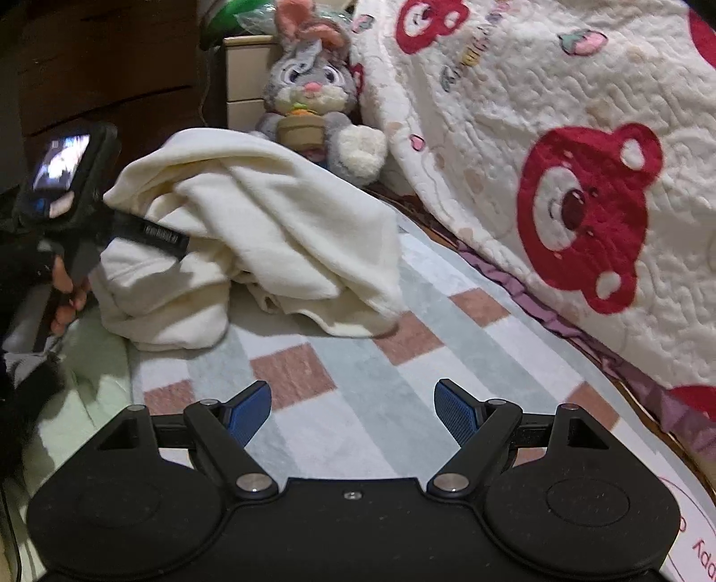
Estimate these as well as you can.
Input: What distance is the point at (335, 419) from the camera at? Use metres. Tell me briefly.
Output: Roughly 0.288 metres from the viewpoint.
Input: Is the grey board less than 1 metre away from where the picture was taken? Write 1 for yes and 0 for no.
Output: I can't see the grey board here.
Input: camera to the pale green cloth distance pls
Use metres. Tell me briefly.
Output: 0.296 metres or so.
Input: At which pixel can you see the checked bed sheet, and how far away, in metres?
Output: (358, 385), 0.319 metres
Input: Can you tell me which is farther away, the point at (379, 510) or the point at (559, 291)? Answer in a sentence.
Output: The point at (559, 291) lies farther out.
Input: What's the as-the-crow-flies distance from the point at (536, 276) to the grey plush rabbit at (313, 103)? Use metres. Answer in a sentence.
Output: The distance is about 0.513 metres.
